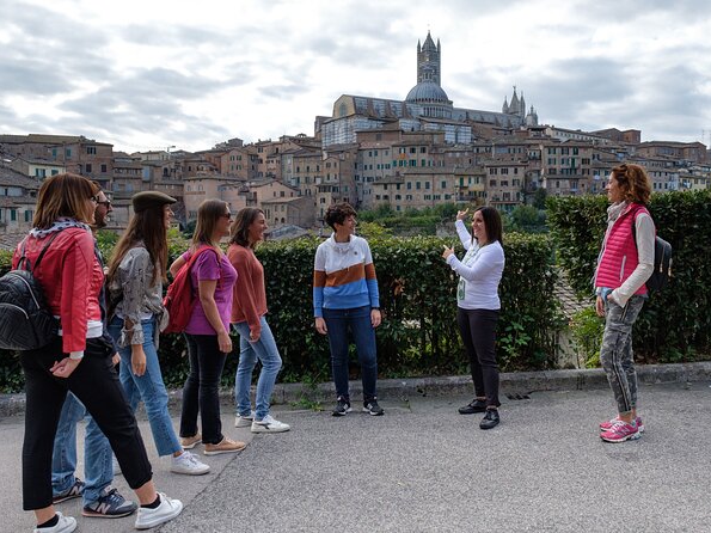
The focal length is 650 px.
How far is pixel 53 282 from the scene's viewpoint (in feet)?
10.9

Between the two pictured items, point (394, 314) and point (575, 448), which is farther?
point (394, 314)

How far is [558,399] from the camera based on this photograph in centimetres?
583

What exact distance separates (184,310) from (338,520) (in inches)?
71.7

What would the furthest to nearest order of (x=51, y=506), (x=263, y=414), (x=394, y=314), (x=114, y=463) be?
(x=394, y=314)
(x=263, y=414)
(x=114, y=463)
(x=51, y=506)

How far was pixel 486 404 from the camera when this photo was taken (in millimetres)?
5225

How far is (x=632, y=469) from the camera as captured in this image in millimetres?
4145

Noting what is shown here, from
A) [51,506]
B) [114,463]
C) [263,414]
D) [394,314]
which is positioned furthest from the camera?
[394,314]

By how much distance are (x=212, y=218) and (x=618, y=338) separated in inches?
120

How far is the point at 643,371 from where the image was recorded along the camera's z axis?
247 inches

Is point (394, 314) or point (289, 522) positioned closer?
point (289, 522)

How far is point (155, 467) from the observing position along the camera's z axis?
4424 mm

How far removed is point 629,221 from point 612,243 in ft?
0.68

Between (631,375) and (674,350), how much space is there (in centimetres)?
217

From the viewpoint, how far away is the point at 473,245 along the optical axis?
5592 millimetres

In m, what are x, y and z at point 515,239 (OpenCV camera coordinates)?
(1.60, -0.27, 6.44)

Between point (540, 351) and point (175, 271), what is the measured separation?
146 inches

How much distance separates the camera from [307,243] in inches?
253

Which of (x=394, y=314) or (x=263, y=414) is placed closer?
(x=263, y=414)

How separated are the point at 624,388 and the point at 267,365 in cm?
272

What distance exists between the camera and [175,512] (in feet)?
11.8

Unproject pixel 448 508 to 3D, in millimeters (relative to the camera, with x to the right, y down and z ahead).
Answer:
(527, 1369, 3649)

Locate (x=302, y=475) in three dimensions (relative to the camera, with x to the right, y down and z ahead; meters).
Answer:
(-0.34, 1.36, 4.20)
